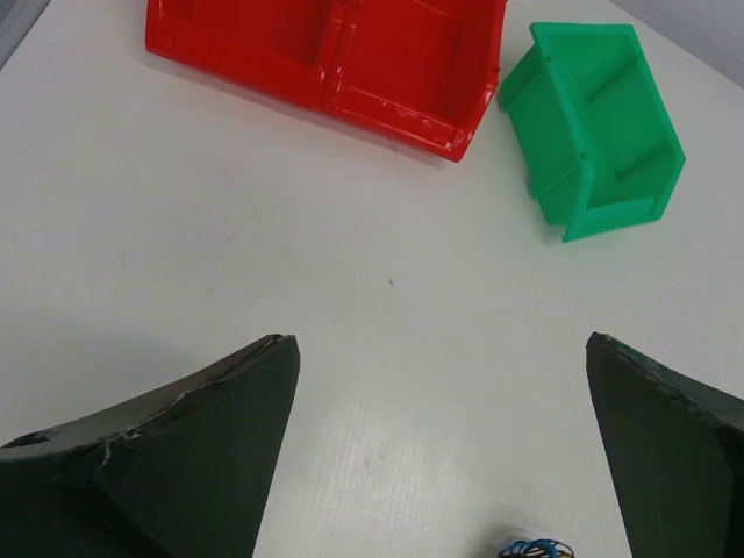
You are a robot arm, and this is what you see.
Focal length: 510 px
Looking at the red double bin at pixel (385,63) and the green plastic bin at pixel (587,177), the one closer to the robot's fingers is the green plastic bin.
